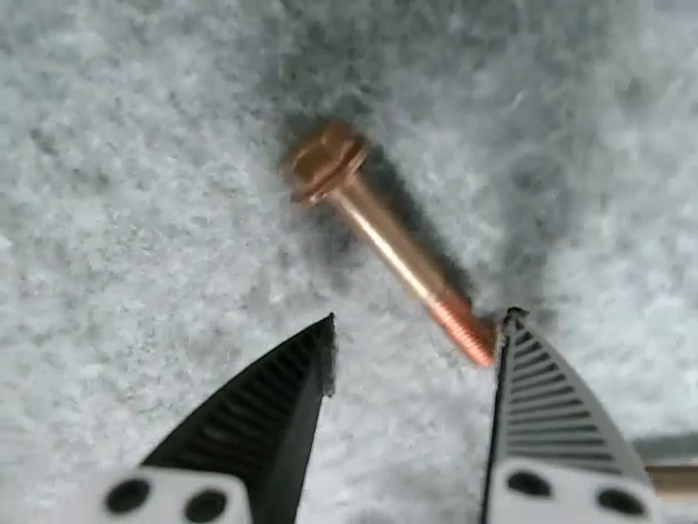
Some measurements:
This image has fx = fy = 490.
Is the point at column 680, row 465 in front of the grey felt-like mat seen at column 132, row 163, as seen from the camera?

no

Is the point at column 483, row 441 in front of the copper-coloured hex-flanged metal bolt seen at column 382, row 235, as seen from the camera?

no

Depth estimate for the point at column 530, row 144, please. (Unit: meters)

0.108 m

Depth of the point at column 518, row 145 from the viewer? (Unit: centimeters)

10.8 cm

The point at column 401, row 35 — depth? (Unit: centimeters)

10.1 cm

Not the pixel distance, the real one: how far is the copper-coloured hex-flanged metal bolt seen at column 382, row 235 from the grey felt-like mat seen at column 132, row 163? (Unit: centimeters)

6.3 cm

